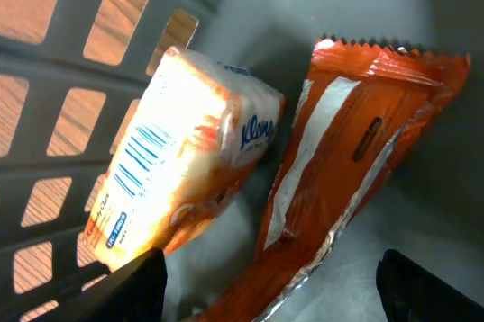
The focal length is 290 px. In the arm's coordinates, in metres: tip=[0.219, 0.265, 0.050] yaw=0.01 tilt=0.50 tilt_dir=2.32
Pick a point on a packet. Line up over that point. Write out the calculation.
Packet: pixel (200, 131)
Where the gripper would land: (278, 253)
Error right in the image ~ -0.012 m
Error up in the image ~ 0.043 m
Image right, in the arm's axes = (cos(yaw), sin(yaw)) = (cos(0.01), sin(0.01)) = (1.000, 0.010)
Image up, in the arm's axes = (-sin(yaw), cos(yaw)) = (-0.010, 1.000)
Move = error right * image right + error up * image up = -0.012 * (1.000, 0.010) + 0.043 * (-0.010, 1.000) = (-0.012, 0.043) m
Goal = tip + move = (0.219, 0.265) + (-0.012, 0.043) = (0.207, 0.308) m
Length of the move = sqrt((-0.012)**2 + 0.043**2) = 0.045 m
Already lined up (within 0.02 m)? 0.045 >= 0.02, so no
